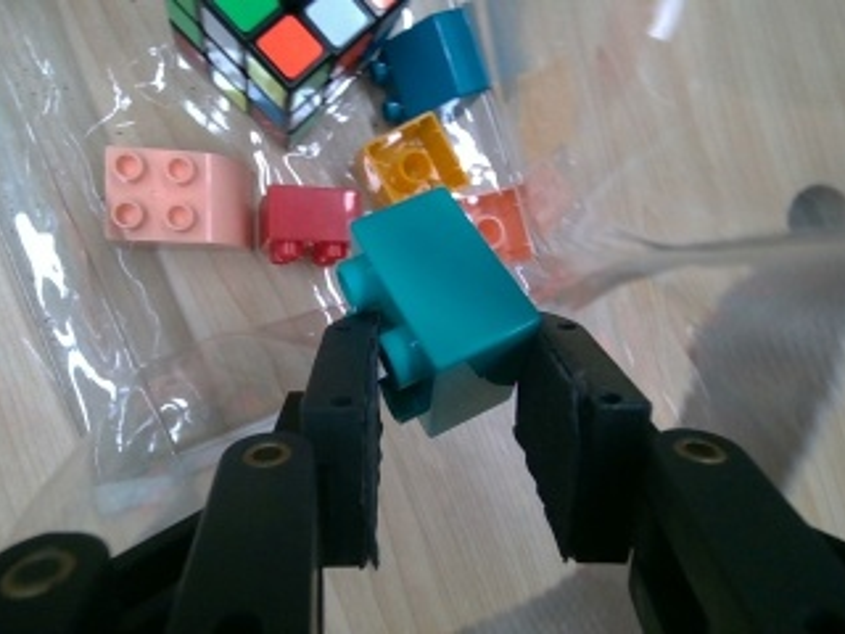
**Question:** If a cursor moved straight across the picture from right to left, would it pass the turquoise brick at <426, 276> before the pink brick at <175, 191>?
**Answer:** Yes.

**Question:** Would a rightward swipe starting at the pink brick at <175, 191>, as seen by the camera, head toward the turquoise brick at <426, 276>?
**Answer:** Yes.

